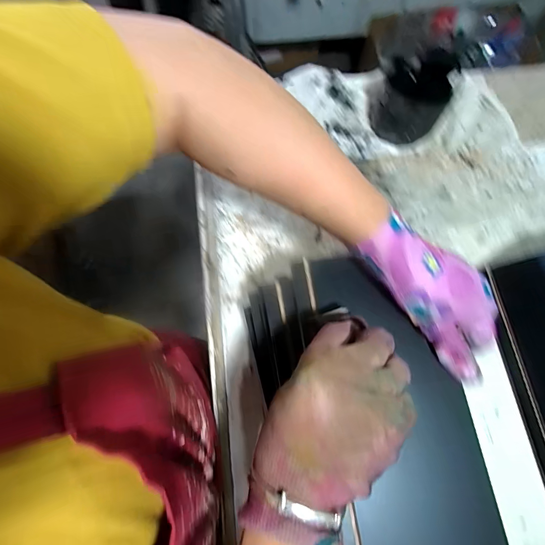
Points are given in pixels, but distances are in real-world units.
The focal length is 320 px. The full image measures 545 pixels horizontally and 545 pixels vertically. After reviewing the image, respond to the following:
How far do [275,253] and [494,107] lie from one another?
1.438 feet

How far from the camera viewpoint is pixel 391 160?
0.492m

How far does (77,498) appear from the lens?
15.5 centimetres

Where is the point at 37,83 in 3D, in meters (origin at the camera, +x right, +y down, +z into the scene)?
(-0.100, -0.080, 0.135)

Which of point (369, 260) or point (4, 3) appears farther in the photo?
point (369, 260)

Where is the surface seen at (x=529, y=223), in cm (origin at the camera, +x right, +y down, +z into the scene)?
(37.5, -7.1, 46.7)

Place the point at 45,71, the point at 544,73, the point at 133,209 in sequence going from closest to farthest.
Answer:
the point at 45,71, the point at 544,73, the point at 133,209

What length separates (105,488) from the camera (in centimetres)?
16.8

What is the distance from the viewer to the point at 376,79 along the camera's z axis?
1.688 ft

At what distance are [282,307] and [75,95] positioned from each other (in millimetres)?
222

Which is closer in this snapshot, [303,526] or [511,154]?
[303,526]

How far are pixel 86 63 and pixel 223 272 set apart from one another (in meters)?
0.308

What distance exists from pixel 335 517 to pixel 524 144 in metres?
0.594

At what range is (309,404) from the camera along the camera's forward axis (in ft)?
0.627

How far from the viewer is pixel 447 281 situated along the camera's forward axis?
251 millimetres

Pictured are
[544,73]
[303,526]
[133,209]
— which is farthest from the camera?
[133,209]

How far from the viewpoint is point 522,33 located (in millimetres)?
1258

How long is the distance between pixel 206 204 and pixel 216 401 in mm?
274

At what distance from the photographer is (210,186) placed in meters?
0.480

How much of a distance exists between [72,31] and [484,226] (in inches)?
20.38

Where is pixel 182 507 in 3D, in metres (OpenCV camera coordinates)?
(-0.055, 0.143, 0.195)

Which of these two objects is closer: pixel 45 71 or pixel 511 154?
pixel 45 71

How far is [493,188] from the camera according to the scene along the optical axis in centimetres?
48.5
